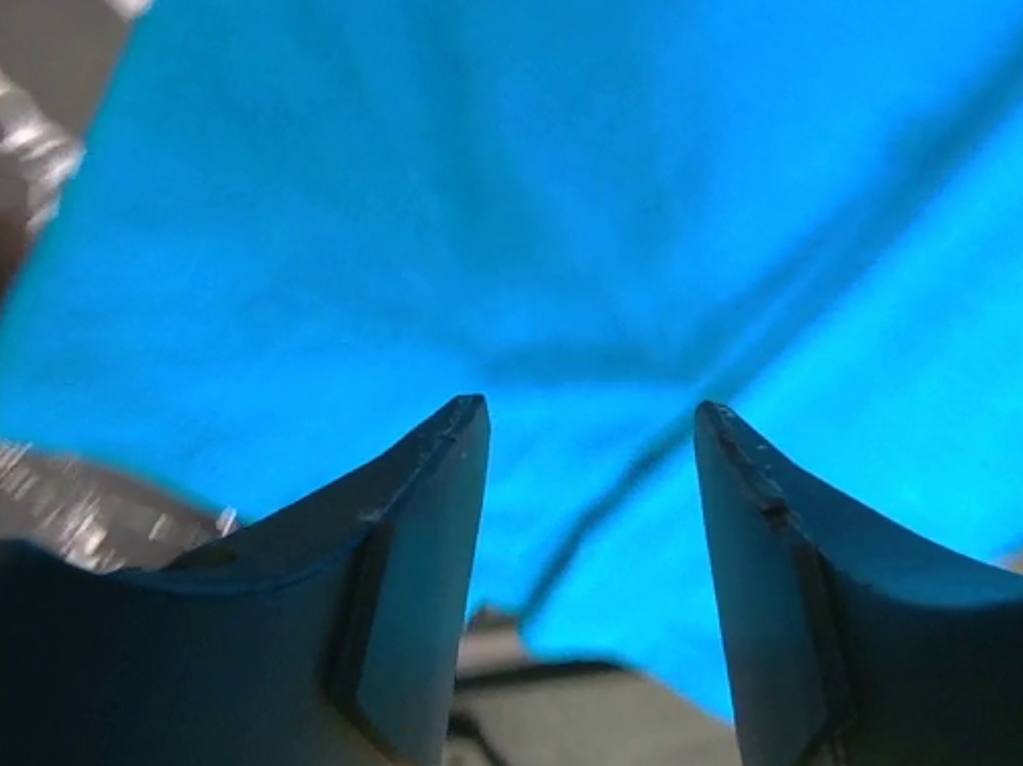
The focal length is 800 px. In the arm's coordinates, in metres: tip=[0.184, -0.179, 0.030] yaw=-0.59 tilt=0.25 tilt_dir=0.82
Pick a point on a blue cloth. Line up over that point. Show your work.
Blue cloth: pixel (600, 125)
Going straight down, the gripper lands at: (586, 331)
Gap right in the picture ≈ 0.003 m
Gap up in the picture ≈ 0.046 m
Picture right, in the arm's axes = (cos(yaw), sin(yaw)) = (cos(-0.59), sin(-0.59)) = (0.831, -0.556)
Picture up, in the arm's axes = (-sin(yaw), cos(yaw)) = (0.556, 0.831)
Move = gap right * picture right + gap up * picture up = 0.003 * (0.831, -0.556) + 0.046 * (0.556, 0.831) = (0.028, 0.037) m
Target = tip + move = (0.184, -0.179) + (0.028, 0.037) = (0.212, -0.142) m
Length of the move = sqrt(0.028^2 + 0.037^2) = 0.046 m
Lined up before the move (within 0.02 m)? 0.046 >= 0.02, so no
